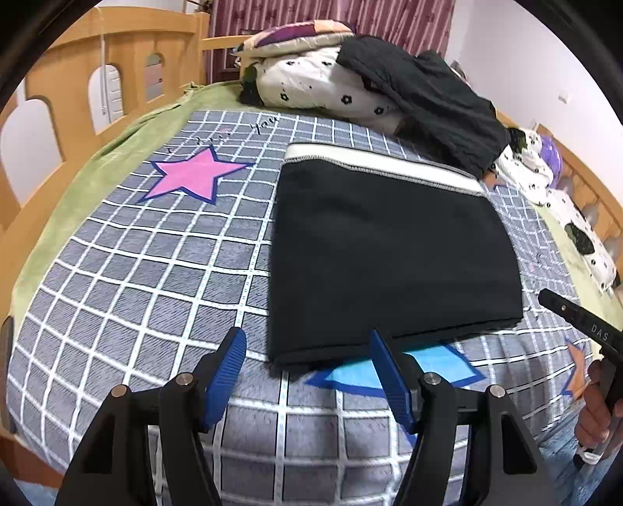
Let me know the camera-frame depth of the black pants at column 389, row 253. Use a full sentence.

The black pants at column 389, row 253 has a depth from the camera of 8.3 in.

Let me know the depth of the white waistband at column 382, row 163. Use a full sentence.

The white waistband at column 382, row 163 has a depth from the camera of 11.5 in.

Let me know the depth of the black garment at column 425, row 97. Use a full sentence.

The black garment at column 425, row 97 has a depth from the camera of 15.7 in.

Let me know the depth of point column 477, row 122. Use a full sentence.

Point column 477, row 122 has a depth from the camera of 16.0 in.

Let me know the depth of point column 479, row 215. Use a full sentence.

Point column 479, row 215 has a depth from the camera of 10.5 in.

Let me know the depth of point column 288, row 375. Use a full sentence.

Point column 288, row 375 has a depth from the camera of 6.5 in.

